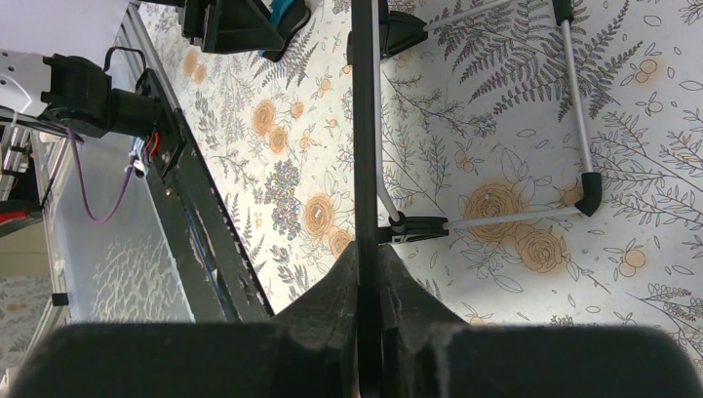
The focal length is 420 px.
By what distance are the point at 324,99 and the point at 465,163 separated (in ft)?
0.550

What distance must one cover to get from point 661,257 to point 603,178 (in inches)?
2.08

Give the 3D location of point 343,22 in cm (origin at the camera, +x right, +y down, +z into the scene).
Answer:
(-0.7, -16.7, 40.2)

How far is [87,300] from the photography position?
783mm

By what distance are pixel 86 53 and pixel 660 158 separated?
93.9 cm

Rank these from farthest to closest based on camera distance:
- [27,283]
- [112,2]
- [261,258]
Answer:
[27,283], [112,2], [261,258]

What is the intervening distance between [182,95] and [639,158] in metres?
0.569

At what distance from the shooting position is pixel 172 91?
637 millimetres

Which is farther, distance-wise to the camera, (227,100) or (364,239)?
(227,100)

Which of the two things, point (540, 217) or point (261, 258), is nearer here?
point (540, 217)

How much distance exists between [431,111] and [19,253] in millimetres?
3230

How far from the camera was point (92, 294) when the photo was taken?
30.18 inches

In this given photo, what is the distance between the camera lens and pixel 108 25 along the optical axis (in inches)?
32.02

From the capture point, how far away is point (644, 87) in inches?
9.09

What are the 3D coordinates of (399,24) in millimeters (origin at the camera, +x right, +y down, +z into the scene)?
(38, -137, 331)

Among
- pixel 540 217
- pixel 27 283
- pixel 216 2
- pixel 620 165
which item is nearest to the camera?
pixel 620 165

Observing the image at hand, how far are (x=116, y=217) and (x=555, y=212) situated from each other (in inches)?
27.76

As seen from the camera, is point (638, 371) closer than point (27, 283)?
Yes

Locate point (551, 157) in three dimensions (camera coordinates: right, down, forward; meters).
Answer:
(0.127, -0.026, 0.262)

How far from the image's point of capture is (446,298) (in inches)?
11.85

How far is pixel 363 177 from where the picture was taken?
113 millimetres

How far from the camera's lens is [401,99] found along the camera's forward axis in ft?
1.139

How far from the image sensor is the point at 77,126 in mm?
567
